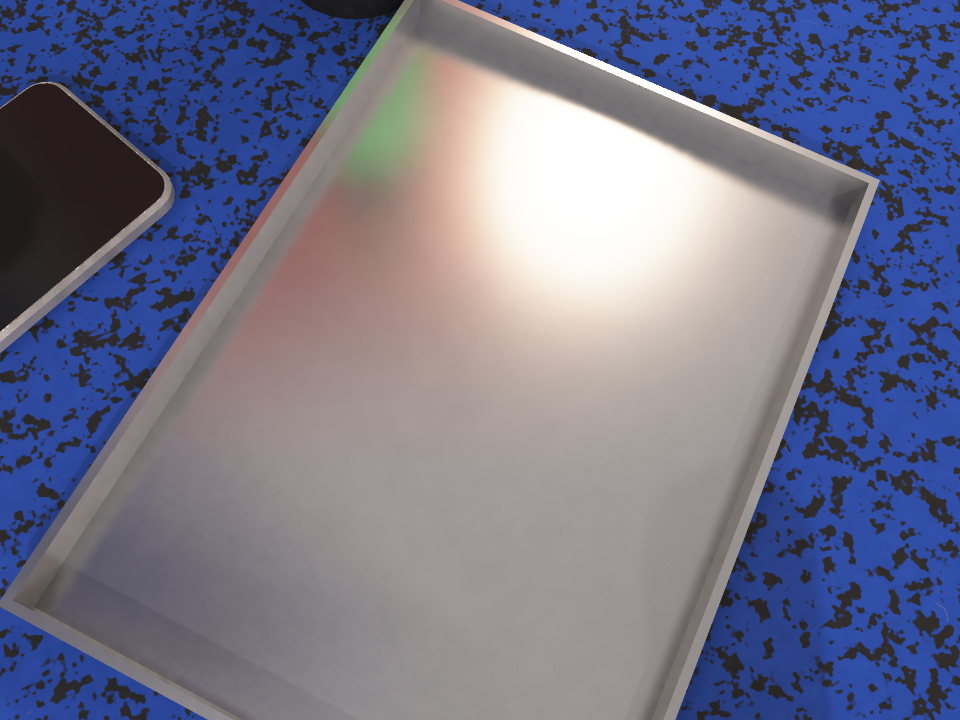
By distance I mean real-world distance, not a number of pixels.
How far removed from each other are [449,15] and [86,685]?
26.5cm

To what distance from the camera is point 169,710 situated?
0.278 m

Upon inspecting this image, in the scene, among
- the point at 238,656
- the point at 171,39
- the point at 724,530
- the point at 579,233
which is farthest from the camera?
the point at 171,39

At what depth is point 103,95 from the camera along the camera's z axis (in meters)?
0.356

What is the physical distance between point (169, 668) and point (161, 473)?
0.197ft

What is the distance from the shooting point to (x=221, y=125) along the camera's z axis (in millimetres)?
354

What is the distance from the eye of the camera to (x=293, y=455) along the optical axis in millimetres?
306

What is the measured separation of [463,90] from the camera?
362 millimetres

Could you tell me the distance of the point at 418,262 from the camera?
0.334 meters

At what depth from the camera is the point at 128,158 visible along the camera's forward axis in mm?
337

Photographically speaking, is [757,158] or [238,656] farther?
[757,158]

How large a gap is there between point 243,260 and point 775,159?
196 mm

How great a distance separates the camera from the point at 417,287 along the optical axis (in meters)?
0.330

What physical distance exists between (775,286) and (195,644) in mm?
228

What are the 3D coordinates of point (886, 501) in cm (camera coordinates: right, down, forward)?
(13.5, 4.7, 31.4)

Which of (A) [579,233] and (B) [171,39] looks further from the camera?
(B) [171,39]

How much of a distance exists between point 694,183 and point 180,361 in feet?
0.639

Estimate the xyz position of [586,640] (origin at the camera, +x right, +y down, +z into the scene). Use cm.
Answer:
(3.3, 8.6, 28.9)

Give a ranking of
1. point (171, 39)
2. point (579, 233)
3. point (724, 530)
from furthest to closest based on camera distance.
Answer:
point (171, 39), point (579, 233), point (724, 530)

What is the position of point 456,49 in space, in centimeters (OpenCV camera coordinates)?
(-0.9, -12.1, 36.9)

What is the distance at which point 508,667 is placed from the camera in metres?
0.285

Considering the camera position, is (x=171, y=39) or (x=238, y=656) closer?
(x=238, y=656)

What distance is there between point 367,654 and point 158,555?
0.235ft
